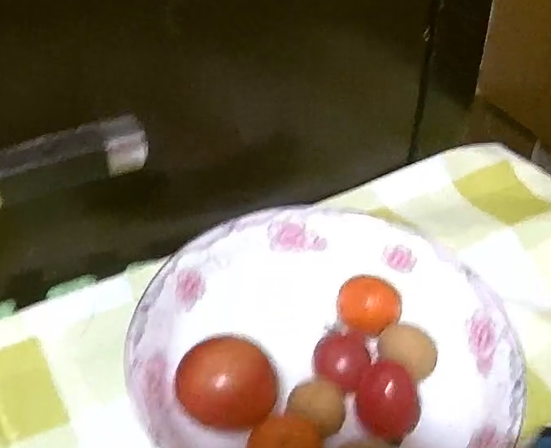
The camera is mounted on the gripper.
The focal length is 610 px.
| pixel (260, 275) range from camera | 32 centimeters |
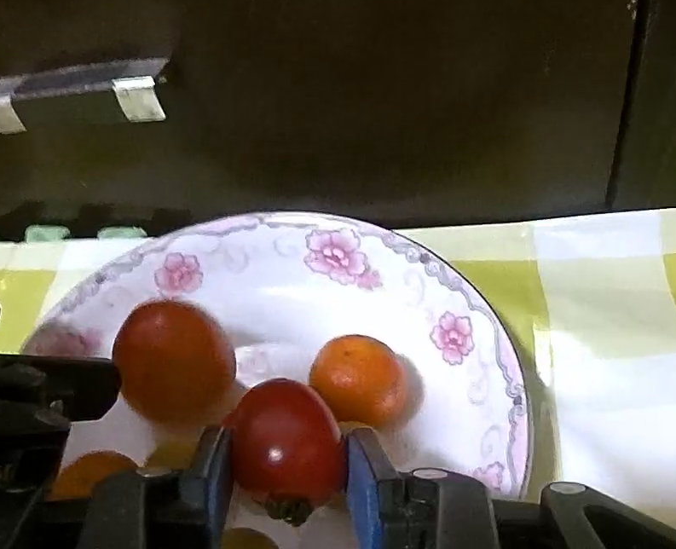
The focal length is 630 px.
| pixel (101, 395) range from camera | 17 centimeters |
